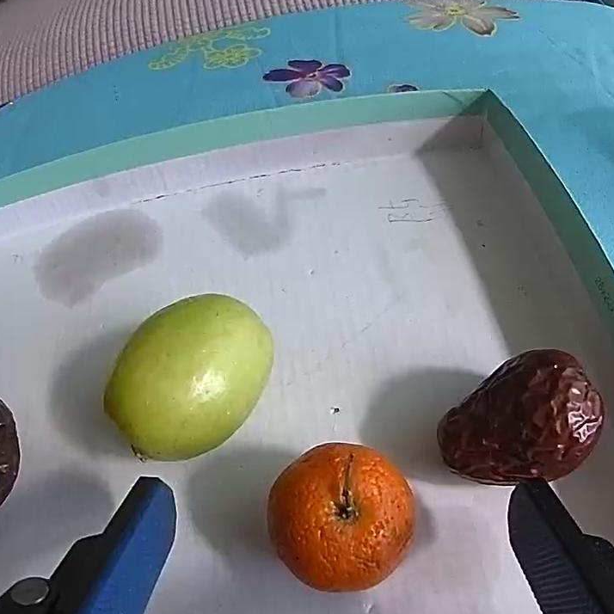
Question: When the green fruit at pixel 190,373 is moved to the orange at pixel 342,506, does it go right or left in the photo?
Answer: right

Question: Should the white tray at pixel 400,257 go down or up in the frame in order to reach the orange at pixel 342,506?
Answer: down

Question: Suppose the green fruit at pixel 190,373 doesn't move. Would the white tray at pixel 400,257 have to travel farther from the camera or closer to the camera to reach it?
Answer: closer

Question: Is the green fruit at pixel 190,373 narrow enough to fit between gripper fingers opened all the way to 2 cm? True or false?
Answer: false

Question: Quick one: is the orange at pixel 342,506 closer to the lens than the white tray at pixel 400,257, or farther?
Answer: closer

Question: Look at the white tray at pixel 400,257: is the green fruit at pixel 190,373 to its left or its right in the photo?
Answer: left

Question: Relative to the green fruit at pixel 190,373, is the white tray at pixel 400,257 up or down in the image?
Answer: up

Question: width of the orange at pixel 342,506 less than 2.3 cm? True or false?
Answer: false

